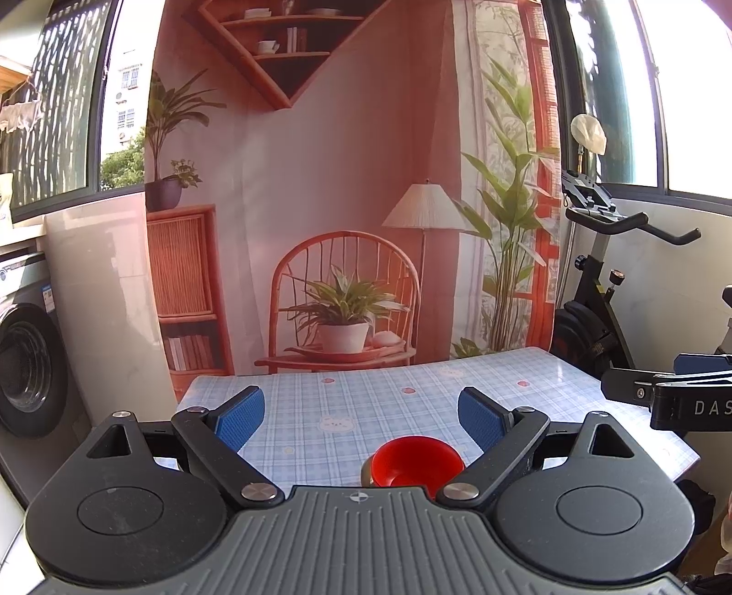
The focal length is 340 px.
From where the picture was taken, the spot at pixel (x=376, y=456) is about 421 mm away.
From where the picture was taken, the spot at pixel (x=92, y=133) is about 979 mm away.
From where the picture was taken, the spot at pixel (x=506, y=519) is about 49 mm away.
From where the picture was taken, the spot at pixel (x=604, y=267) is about 1040 mm away.
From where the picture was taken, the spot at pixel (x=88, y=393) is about 1189 mm away.
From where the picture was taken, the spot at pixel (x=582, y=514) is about 45 mm away.
